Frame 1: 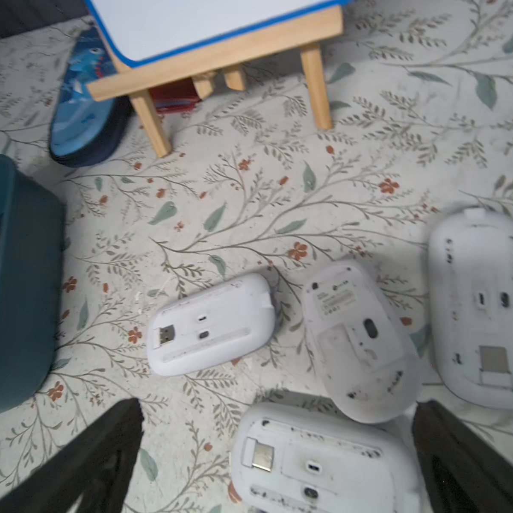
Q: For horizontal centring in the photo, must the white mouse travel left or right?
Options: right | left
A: left
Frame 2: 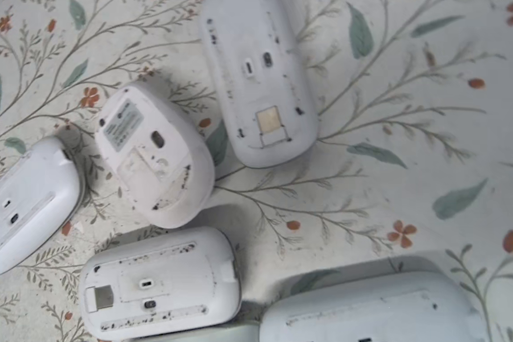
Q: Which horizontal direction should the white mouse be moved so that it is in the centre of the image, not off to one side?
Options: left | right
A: right
